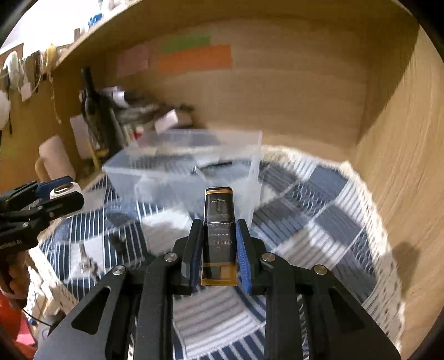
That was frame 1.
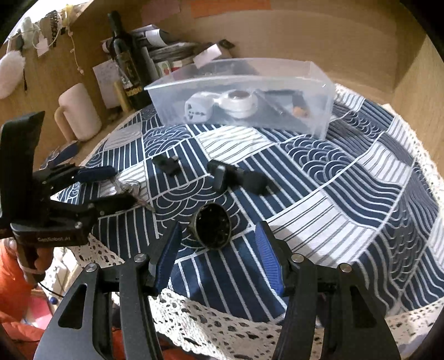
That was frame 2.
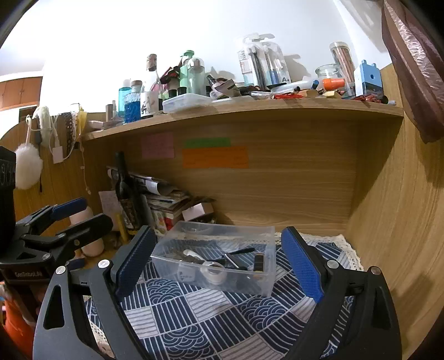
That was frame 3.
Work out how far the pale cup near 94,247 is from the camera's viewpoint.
39.5 cm or so.
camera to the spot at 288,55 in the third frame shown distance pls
About 34.6 cm from the camera.
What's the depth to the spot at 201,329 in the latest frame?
Depth: 21.1 cm.
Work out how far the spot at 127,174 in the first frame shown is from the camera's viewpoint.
The camera is 23.6 cm from the spot at 127,174 in the first frame shown.
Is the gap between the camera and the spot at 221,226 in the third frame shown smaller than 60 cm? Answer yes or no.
yes
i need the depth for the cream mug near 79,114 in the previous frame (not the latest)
The depth is 29.2 cm.
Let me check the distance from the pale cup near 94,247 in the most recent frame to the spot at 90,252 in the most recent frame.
Roughly 2.3 cm in a straight line.
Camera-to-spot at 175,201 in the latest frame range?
47.0 cm, roughly.
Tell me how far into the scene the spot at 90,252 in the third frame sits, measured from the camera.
38.5 cm.
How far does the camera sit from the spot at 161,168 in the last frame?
About 57.3 cm.
